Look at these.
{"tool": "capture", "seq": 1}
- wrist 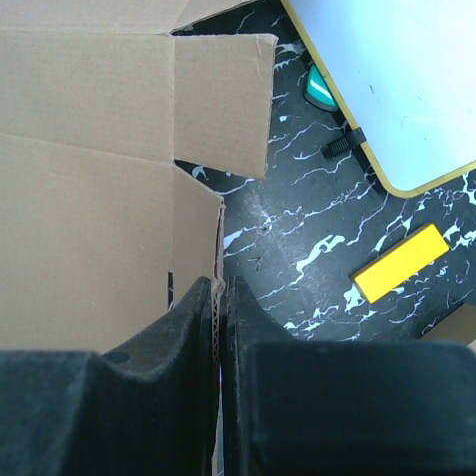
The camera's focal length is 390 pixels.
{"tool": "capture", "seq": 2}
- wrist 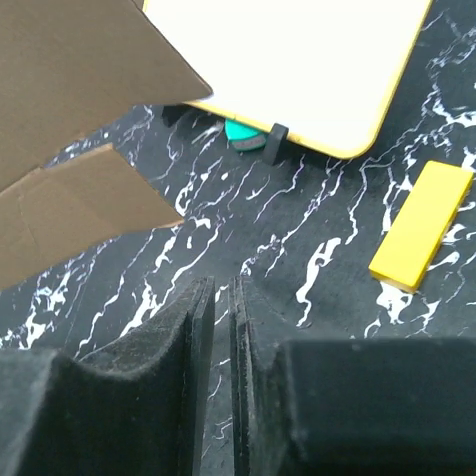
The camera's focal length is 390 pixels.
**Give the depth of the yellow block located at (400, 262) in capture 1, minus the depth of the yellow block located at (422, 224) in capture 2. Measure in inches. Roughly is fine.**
4

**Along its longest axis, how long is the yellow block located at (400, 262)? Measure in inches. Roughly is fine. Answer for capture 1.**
4

